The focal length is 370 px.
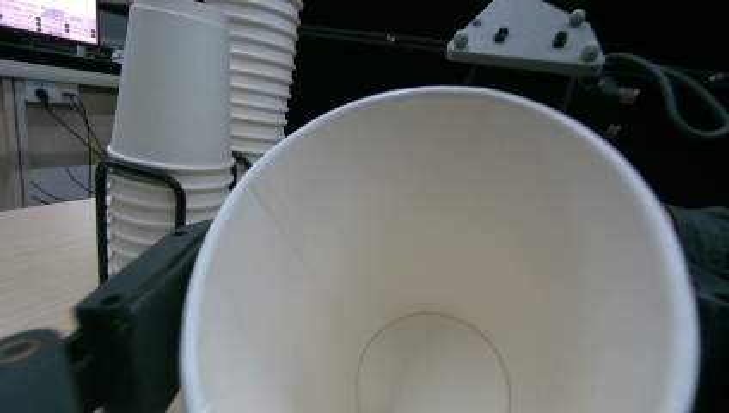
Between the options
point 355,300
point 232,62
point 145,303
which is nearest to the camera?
point 145,303

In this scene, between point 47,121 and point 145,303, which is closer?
point 145,303

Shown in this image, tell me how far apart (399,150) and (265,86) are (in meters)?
0.284

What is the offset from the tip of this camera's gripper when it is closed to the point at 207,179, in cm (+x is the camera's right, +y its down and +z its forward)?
(-12.2, -2.7, 15.3)

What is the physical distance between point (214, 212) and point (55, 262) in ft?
0.642

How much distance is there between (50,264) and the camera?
343 mm

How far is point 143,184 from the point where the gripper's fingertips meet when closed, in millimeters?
210

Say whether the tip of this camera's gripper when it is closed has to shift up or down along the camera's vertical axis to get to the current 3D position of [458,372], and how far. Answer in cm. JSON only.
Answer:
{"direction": "down", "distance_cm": 3.8}

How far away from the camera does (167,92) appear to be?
0.799 feet

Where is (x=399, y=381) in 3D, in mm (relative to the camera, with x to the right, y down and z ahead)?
(10, 50, 107)

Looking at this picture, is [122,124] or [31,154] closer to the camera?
[122,124]

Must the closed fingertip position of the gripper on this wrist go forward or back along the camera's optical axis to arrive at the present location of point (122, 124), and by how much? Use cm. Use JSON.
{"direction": "forward", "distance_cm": 13.6}

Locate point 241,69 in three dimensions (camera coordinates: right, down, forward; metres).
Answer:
(-0.105, -0.118, 0.318)

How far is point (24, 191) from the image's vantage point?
4.664 feet

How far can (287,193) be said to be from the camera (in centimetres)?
8.2

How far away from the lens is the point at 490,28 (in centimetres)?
16.0

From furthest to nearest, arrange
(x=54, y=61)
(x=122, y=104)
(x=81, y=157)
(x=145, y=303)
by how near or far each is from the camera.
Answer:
(x=81, y=157) > (x=54, y=61) > (x=122, y=104) > (x=145, y=303)

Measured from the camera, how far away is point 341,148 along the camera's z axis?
3.35 inches

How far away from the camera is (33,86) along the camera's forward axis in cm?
130.3

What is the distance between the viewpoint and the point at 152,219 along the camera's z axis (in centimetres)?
25.5

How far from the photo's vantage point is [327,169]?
0.086m

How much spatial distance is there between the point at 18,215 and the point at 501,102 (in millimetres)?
545

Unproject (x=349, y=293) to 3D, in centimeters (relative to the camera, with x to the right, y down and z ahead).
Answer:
(-0.4, 2.3, 10.0)

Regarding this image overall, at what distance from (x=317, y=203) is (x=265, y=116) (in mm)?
279

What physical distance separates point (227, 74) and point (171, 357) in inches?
9.81

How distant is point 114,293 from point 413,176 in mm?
65
